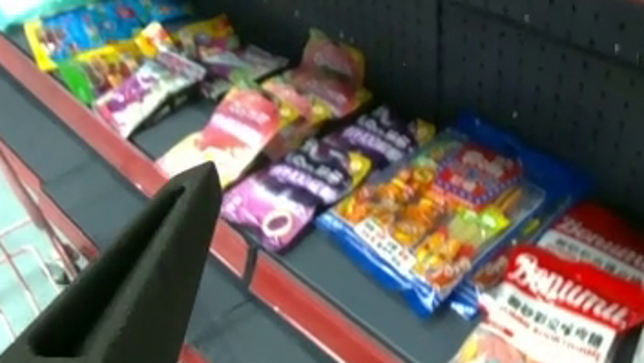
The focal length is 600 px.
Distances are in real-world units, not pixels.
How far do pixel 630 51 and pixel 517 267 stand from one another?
8.77 inches

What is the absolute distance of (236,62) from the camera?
3.038 ft

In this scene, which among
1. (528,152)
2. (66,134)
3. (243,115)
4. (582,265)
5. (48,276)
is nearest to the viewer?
(582,265)

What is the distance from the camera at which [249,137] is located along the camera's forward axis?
2.414 ft

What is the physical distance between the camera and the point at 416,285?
21.18 inches

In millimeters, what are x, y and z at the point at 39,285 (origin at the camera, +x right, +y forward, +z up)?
(-560, 1290, -213)

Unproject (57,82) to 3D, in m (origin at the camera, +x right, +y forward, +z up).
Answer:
(-0.365, 0.910, 0.136)

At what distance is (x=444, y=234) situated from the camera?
0.57 m

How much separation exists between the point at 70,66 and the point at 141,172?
243 millimetres

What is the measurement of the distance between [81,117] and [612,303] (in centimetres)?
72.3

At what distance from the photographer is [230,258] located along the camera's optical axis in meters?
0.67

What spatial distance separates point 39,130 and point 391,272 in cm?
125.7

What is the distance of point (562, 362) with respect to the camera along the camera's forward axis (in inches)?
18.13

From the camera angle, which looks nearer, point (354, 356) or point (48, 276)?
point (354, 356)

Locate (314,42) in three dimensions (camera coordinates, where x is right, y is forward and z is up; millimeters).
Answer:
(-6, 865, 193)

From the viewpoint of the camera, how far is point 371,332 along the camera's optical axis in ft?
1.79

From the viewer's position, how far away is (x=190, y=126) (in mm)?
827

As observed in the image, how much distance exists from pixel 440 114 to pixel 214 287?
22.23 inches

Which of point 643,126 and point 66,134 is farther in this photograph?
point 66,134

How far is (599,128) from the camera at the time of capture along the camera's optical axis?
585 mm

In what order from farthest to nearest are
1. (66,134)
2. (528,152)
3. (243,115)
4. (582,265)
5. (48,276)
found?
(66,134) > (48,276) > (243,115) > (528,152) > (582,265)

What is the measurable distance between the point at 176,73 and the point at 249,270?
1.122 feet

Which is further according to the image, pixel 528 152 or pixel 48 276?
pixel 48 276
